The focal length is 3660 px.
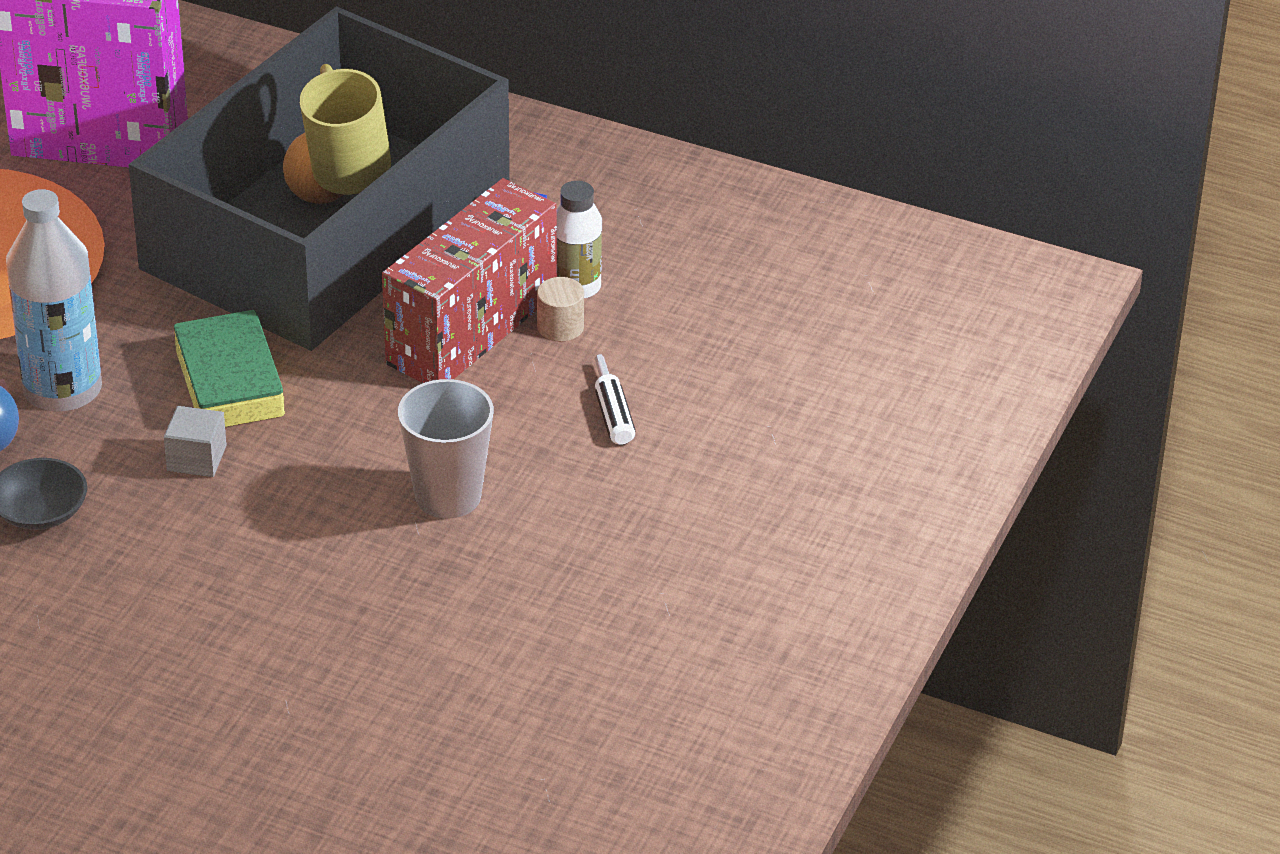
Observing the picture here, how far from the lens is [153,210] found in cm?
327.8

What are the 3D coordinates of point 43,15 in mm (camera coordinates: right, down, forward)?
(-545, -376, 3349)

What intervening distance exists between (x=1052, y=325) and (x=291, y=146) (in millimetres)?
718

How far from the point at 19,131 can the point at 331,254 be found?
1.323 feet

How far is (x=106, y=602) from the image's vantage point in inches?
118.69

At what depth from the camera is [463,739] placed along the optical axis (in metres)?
2.904

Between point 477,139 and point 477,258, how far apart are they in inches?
8.10

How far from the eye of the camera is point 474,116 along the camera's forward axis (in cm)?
333.9

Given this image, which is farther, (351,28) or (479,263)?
(351,28)

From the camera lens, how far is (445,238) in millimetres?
3211

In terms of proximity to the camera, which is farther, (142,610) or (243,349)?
(243,349)

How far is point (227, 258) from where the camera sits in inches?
128.08

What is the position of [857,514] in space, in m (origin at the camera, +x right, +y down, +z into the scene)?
(0.184, 0.074, 3.107)

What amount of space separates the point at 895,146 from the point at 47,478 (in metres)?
0.937

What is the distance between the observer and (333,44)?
3456 millimetres

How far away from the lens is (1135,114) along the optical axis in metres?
3.427

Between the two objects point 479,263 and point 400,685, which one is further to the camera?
point 479,263

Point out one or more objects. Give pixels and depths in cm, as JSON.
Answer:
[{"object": "mug", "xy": [345, 130], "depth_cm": 326.4}, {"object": "cube", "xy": [195, 441], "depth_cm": 310.5}]
